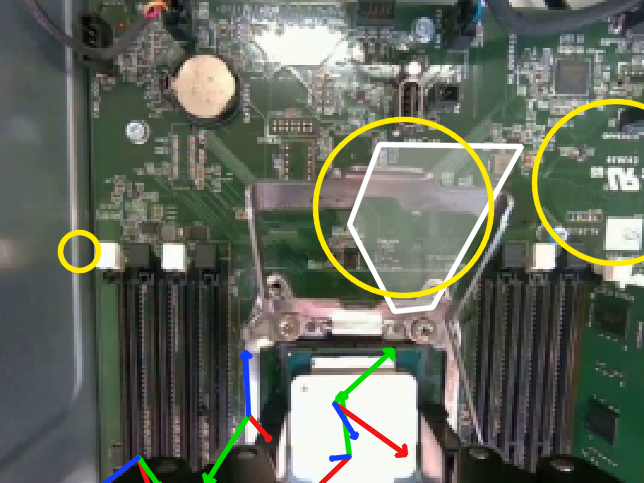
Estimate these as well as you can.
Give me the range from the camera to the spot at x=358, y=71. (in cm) 14.8 cm
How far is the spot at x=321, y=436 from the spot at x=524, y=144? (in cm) 12.1 cm
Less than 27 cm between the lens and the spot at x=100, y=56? yes
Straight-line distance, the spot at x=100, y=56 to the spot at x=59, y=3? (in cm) 2.2 cm
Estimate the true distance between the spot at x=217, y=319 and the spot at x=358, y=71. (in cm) 9.6 cm
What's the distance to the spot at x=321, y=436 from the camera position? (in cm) 14.9 cm
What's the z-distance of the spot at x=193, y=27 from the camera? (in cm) 14.7 cm
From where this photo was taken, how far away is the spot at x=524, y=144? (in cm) 15.0 cm
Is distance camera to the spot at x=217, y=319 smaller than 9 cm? no
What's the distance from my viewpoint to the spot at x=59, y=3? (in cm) 13.5 cm
